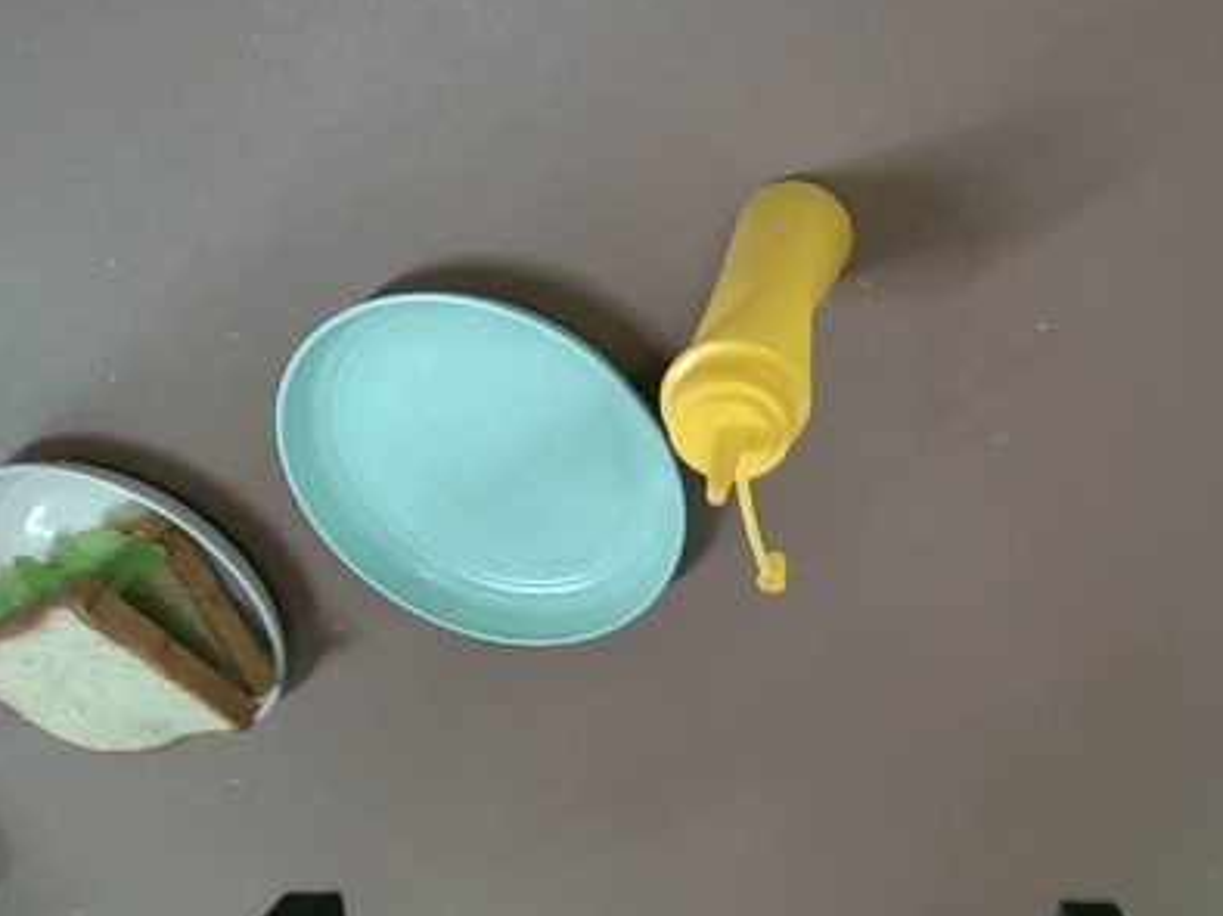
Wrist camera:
### To bring the mint-green plate @ (470,458) to the yellow squeeze bottle @ (740,386), should the robot move it toward the left or the right side of the image?
Right

### From this view, does the mint-green plate @ (470,458) appear narrower than 12 centimetres?
No

### What depth direction, closer to the camera or farther from it, takes the yellow squeeze bottle @ (740,386) to the mint-green plate @ (470,458)?
Farther

